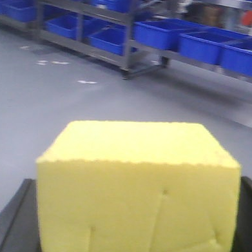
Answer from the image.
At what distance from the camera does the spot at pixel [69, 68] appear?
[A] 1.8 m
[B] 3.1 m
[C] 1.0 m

B

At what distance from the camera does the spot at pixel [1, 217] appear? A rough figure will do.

0.1 m.

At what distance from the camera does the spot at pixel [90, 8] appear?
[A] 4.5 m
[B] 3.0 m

B

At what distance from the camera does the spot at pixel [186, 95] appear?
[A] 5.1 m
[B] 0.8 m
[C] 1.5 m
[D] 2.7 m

D

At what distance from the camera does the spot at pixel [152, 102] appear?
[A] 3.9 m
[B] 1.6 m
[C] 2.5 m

C

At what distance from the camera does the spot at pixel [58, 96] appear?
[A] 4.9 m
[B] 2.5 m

B

